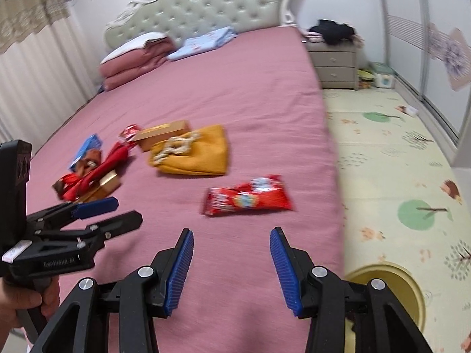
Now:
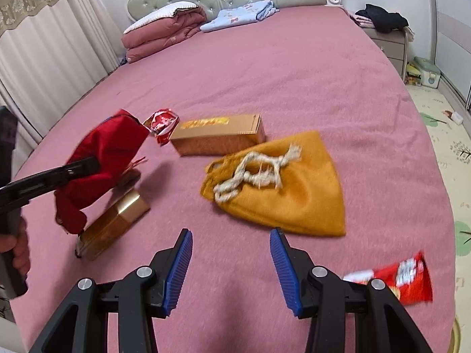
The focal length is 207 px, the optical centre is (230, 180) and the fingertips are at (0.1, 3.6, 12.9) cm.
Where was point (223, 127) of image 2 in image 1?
[165, 129]
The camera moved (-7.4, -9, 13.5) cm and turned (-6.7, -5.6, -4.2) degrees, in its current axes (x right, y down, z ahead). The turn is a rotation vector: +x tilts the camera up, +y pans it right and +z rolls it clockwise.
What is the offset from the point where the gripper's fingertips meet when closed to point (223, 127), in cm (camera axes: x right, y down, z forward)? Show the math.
In image 1: (165, 129)
Lens distortion: too large to triangulate
Estimated depth ≈ 24.8 cm
Right of the camera ≈ -0.9 cm
Down from the camera ≈ -6.5 cm
Offset = (right, down, depth) - fingertips = (-0.9, -6.5, 24.8) - (0.1, 3.6, 12.9) = (-1.0, -10.1, 11.9) cm
Between the fingers? no
